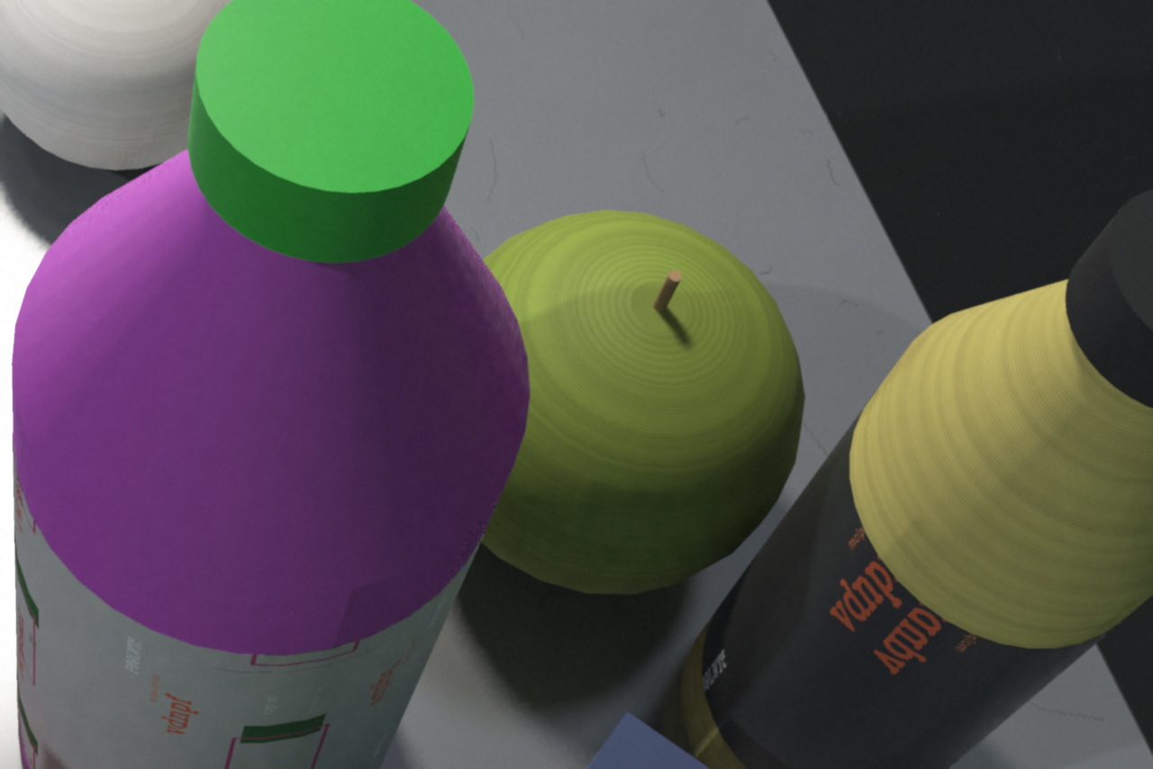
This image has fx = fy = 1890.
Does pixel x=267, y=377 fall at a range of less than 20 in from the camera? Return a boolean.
true
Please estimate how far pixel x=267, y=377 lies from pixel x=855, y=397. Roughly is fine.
The distance is about 10 in.
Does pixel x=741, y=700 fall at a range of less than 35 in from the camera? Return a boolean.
true
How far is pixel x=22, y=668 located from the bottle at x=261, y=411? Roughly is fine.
It comes to 4 in.
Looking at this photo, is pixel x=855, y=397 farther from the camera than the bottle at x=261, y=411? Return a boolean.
true
